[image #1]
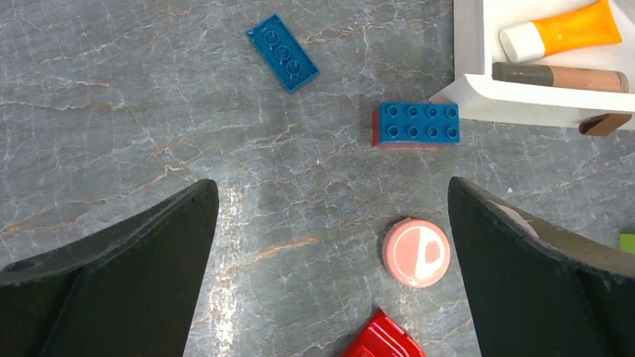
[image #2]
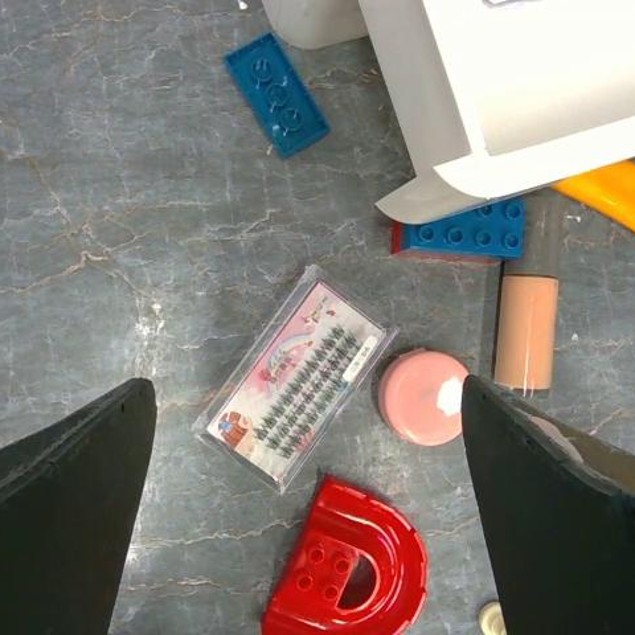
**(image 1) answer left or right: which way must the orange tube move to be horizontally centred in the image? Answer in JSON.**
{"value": "left"}

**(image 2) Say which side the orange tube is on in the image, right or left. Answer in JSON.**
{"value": "right"}

